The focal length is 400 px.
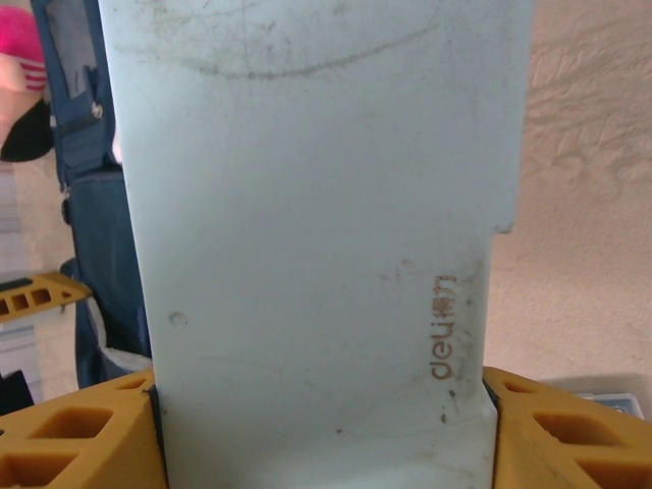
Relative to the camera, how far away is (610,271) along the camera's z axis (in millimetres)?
163

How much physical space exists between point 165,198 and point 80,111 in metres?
0.330

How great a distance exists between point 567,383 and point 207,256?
18.0cm

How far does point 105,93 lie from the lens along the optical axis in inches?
11.68

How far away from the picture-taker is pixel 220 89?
0.205 ft

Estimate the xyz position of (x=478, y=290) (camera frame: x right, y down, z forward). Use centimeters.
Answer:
(2.6, 0.8, 6.7)

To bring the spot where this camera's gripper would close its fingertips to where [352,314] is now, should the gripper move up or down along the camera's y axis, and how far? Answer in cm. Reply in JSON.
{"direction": "up", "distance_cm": 2.2}

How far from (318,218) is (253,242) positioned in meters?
0.012

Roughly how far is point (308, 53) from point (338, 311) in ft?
0.136

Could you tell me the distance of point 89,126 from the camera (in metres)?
0.321

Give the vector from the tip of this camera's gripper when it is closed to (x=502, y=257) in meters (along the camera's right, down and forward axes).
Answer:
(0.084, -0.027, 0.096)

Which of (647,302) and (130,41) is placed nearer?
(130,41)

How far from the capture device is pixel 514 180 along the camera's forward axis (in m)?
0.064

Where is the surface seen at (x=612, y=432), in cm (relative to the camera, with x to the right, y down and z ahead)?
(4.9, 3.2, 6.7)

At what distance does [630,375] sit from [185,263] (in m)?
0.183

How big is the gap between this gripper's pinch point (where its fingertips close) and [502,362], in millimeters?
135

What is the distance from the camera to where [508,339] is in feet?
0.629

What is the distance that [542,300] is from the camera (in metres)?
0.180

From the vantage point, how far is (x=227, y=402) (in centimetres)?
7.3

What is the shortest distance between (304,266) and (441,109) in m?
0.033

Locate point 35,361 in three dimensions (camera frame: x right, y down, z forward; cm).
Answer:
(-52.2, 21.5, 71.9)

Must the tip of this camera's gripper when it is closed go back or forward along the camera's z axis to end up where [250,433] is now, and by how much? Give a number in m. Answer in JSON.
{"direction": "back", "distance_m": 0.020}

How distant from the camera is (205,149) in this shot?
2.52 inches

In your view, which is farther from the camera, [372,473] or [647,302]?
[647,302]

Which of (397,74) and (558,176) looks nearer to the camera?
(397,74)
